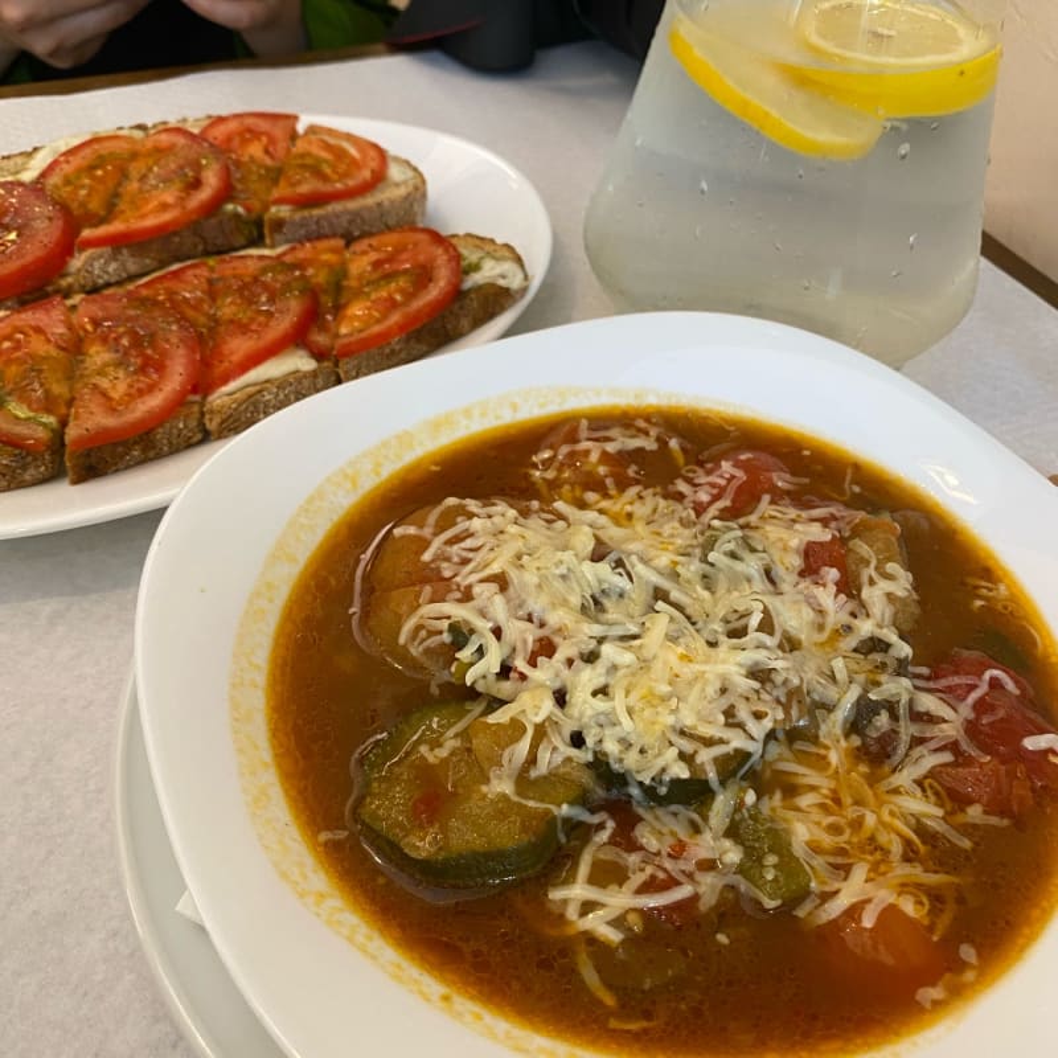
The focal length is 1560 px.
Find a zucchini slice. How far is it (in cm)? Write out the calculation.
Location: (459, 804)
Endpoints: (364, 783), (557, 823)
Apparent size = sqrt((557 - 364)**2 + (823 - 783)**2) = 197 px
Actual size ~ 4.1 cm
Distance from the camera = focal length * actual size / apparent size = 1560 * 4.1 / 197 = 32.5 cm
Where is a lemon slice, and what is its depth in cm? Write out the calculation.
Location: (773, 97)
Endpoints: (669, 39), (868, 150)
Apparent size = sqrt((868 - 669)**2 + (150 - 39)**2) = 228 px
Actual size ~ 6.0 cm
Distance from the camera = focal length * actual size / apparent size = 1560 * 6.0 / 228 = 41.1 cm
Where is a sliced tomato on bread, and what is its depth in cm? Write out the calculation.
Location: (138, 184)
Endpoints: (52, 195), (230, 173)
Apparent size = sqrt((230 - 52)**2 + (195 - 173)**2) = 179 px
Actual size ~ 6.0 cm
Distance from the camera = focal length * actual size / apparent size = 1560 * 6.0 / 179 = 52.3 cm
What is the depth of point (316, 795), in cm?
33.3
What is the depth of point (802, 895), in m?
0.324
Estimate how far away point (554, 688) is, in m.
0.334
